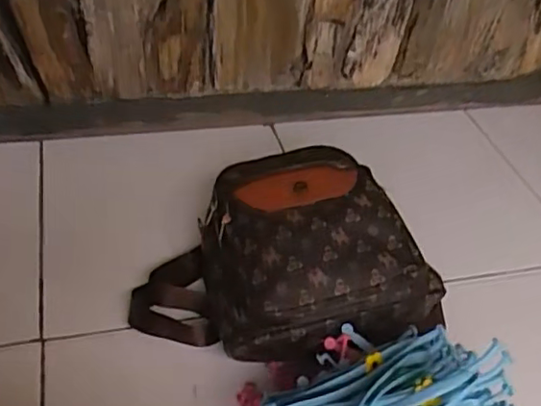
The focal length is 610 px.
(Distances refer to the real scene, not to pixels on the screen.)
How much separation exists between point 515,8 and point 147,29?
62.6 cm

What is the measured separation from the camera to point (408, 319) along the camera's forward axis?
2.251 feet

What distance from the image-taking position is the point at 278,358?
0.694 m

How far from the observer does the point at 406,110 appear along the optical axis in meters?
1.114

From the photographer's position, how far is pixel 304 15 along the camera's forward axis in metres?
0.965

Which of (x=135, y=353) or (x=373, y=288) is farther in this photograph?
(x=135, y=353)

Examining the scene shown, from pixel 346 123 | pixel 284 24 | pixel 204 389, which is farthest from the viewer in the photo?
pixel 346 123

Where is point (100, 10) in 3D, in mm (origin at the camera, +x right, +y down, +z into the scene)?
(-251, -284, 885)

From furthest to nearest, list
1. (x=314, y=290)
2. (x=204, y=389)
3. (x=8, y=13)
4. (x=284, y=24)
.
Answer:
(x=284, y=24) → (x=8, y=13) → (x=204, y=389) → (x=314, y=290)

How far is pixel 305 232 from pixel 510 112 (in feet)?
2.124

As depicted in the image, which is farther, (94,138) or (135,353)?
(94,138)

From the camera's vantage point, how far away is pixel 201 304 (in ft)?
2.480

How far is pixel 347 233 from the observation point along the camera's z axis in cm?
69.4

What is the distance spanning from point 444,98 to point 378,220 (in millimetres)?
512

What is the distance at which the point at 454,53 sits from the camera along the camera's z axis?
1097mm

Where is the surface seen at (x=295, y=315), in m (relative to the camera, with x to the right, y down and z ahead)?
(0.027, 0.121, 0.657)

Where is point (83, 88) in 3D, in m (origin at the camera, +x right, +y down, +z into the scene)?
(-0.295, -0.180, 0.943)

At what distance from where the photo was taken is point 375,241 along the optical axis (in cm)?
69.6

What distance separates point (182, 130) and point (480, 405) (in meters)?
0.664

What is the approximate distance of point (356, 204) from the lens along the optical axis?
71.0 cm

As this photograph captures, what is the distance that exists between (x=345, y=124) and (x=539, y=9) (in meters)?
0.390

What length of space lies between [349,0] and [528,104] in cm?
43.7

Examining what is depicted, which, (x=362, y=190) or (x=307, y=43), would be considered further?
(x=307, y=43)
